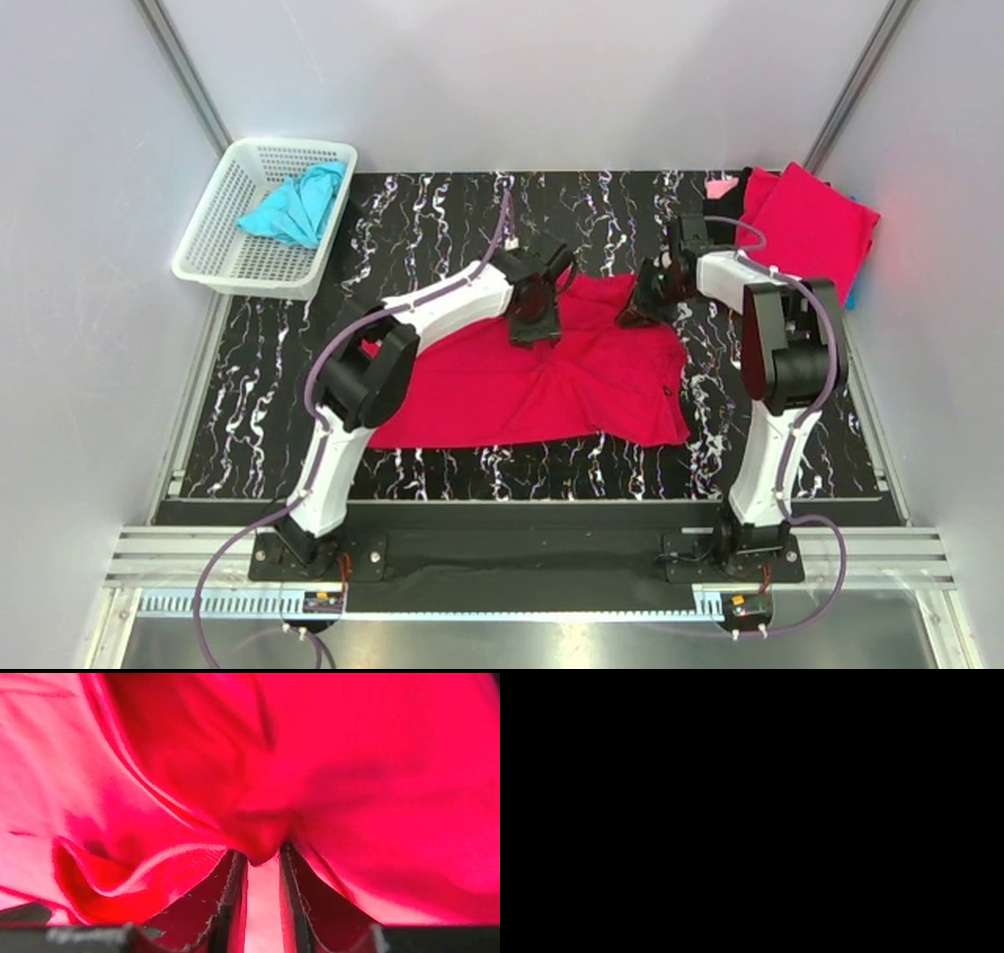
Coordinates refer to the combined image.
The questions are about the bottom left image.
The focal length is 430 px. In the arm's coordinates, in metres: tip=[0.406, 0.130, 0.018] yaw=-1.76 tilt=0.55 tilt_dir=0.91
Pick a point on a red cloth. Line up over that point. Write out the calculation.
Red cloth: at (384, 723)
Spot straight below the gripper: (261, 849)
Error right in the image ≈ 0.033 m
Error up in the image ≈ 0.052 m
Image right, in the arm's axes = (cos(yaw), sin(yaw)) = (cos(-1.76), sin(-1.76)) = (-0.188, -0.982)
Image up, in the arm's axes = (-sin(yaw), cos(yaw)) = (0.982, -0.188)
Move = error right × image right + error up × image up = 0.033 × (-0.188, -0.982) + 0.052 × (0.982, -0.188) = (0.045, -0.042) m
Goal = tip + move = (0.406, 0.130) + (0.045, -0.042) = (0.451, 0.088) m
Distance to move = √(0.045² + (-0.042)²) = 0.062 m
Lined up to begin with (within 0.02 m)? 0.062 ≥ 0.02, so no
